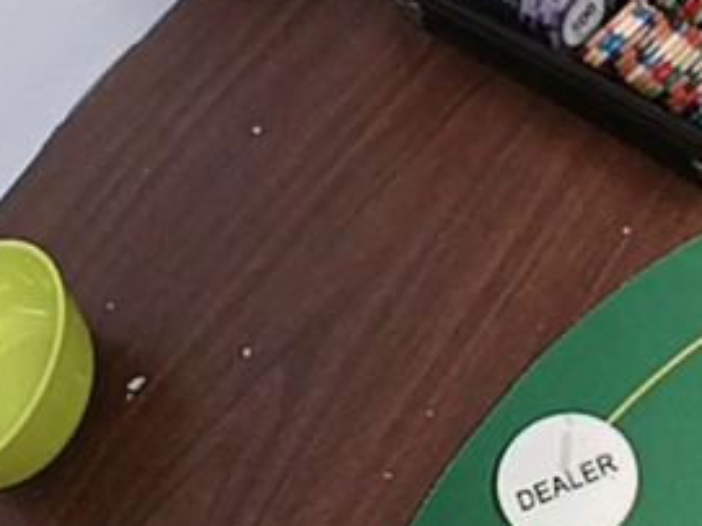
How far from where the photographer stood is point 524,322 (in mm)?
320

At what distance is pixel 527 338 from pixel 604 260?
43 mm

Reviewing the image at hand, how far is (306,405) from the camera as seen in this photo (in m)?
0.335

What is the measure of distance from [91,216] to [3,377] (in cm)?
9.7

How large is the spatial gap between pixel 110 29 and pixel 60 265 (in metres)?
0.157

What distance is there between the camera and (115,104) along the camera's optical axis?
1.591 ft

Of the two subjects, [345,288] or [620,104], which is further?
[345,288]

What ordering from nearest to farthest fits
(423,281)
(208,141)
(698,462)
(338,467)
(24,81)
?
(698,462)
(338,467)
(423,281)
(208,141)
(24,81)

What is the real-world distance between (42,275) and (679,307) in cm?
26.3

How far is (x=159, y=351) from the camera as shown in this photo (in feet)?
1.239

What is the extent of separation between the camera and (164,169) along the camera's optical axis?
43.9cm

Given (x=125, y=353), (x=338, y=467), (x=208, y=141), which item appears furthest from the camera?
(x=208, y=141)

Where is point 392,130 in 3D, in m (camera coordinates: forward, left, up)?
(0.396, -0.019, 0.060)

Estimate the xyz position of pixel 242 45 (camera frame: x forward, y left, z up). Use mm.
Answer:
(471, 62, 119)

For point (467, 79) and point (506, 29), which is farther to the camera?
point (467, 79)

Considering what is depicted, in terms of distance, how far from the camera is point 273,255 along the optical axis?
382 mm

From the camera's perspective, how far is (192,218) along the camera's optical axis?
41.2 centimetres

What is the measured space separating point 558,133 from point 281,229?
128 mm

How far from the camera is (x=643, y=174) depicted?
334mm

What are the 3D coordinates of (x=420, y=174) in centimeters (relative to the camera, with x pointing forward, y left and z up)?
(37.6, -3.0, 3.8)

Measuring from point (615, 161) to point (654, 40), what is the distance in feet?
0.173

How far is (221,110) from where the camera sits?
44.6cm

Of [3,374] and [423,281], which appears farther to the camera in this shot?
[3,374]
